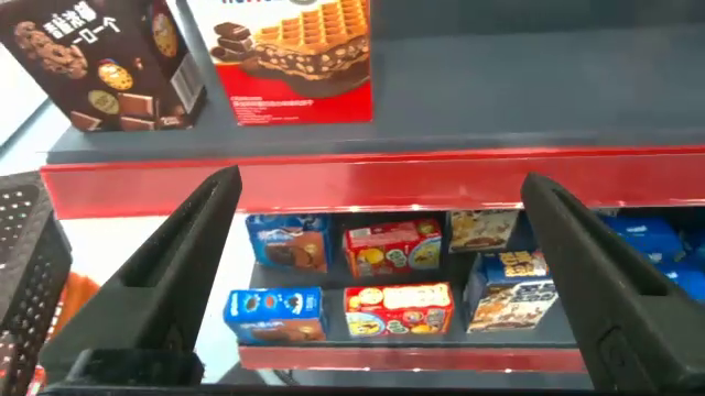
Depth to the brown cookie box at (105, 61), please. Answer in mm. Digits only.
210
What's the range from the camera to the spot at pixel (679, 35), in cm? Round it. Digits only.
28
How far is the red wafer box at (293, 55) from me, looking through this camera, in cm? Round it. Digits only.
20
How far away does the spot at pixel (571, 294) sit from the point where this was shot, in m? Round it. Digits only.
0.10
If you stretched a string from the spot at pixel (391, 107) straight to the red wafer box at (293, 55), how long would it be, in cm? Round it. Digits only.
8
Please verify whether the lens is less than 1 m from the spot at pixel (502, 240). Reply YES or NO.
YES
